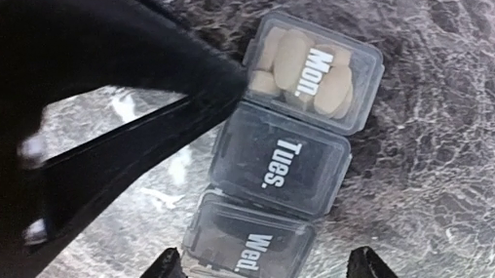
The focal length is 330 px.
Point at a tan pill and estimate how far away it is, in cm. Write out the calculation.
Pixel: (335, 85)
Edge pixels: (322, 114), (343, 66)
Apparent span = √((343 − 322)² + (114 − 66)²) = 52 px
Actual span ≈ 1.7 cm
Distance from the camera = focal length × actual span / apparent span = 330 × 1.7 / 52 = 10.8 cm
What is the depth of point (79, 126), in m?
0.12
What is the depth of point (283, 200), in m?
0.11
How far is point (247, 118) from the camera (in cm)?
10.5
